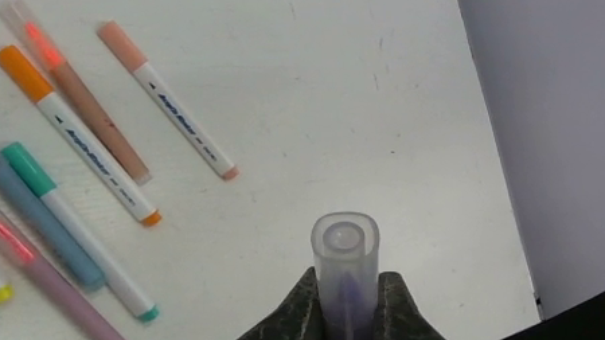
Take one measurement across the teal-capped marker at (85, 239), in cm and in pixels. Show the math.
Actual span ~ 12.1 cm
Edges: (8, 147), (152, 319)
Span in pixels = sqrt((152 - 8)**2 + (319 - 147)**2) = 224 px
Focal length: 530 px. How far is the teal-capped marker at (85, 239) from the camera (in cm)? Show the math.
Depth = focal length * actual span / span in pixels = 530 * 12.1 / 224 = 28.6 cm
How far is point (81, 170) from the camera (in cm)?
30.5
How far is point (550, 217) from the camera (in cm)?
67.9
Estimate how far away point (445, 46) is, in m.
0.599
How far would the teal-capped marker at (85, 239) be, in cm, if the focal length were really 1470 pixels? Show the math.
Depth = focal length * actual span / span in pixels = 1470 * 12.1 / 224 = 79.4 cm
